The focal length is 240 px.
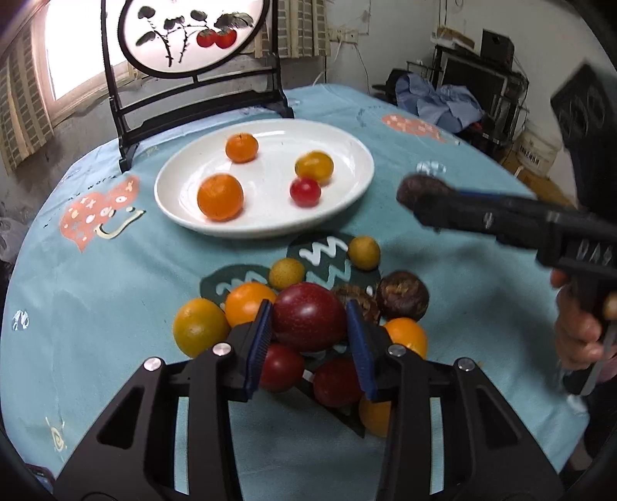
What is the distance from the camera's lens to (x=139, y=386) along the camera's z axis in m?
0.05

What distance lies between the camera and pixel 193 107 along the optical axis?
38.1 centimetres

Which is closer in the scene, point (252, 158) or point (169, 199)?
point (169, 199)

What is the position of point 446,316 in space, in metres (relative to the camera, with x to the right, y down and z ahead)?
(0.111, 0.058, 0.160)

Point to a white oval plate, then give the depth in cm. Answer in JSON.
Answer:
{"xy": [347, 146], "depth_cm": 29.6}

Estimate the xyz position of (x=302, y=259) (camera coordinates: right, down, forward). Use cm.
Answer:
(-0.5, 1.2, 19.5)

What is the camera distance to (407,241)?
0.21 m

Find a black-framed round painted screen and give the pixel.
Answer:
(192,34)

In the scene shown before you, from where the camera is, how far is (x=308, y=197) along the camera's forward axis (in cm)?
21.9

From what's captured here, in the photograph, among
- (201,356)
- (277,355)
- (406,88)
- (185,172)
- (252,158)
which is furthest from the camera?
(406,88)

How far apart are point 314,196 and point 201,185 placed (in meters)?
0.11

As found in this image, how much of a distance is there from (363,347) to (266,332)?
4.2cm

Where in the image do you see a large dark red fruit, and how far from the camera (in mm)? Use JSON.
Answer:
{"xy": [308, 320], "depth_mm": 112}

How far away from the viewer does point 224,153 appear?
1.020 ft

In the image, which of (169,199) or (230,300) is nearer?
(230,300)

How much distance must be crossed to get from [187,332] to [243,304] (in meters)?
0.04

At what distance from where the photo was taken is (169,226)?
0.22 metres

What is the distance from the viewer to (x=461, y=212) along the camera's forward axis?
9.1 cm

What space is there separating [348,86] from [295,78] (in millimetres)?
322

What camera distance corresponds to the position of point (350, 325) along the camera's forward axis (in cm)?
10.5
